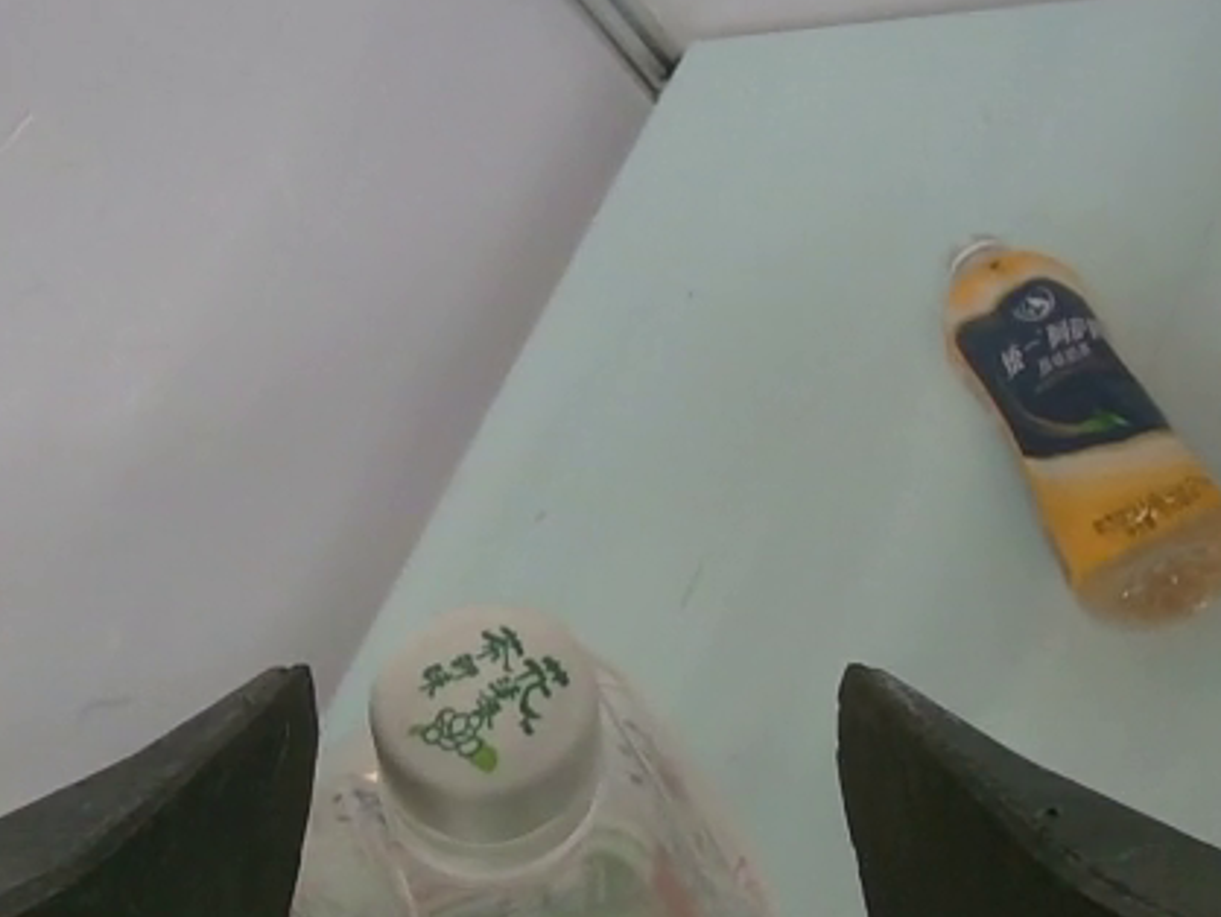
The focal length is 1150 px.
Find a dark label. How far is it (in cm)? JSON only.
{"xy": [1041, 354], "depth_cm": 48.4}
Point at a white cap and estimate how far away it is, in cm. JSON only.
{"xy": [483, 708], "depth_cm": 15.3}
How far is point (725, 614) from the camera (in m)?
0.606
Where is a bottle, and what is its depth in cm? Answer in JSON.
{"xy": [1149, 538], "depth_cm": 41.9}
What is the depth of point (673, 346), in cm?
71.9
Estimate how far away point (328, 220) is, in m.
0.761
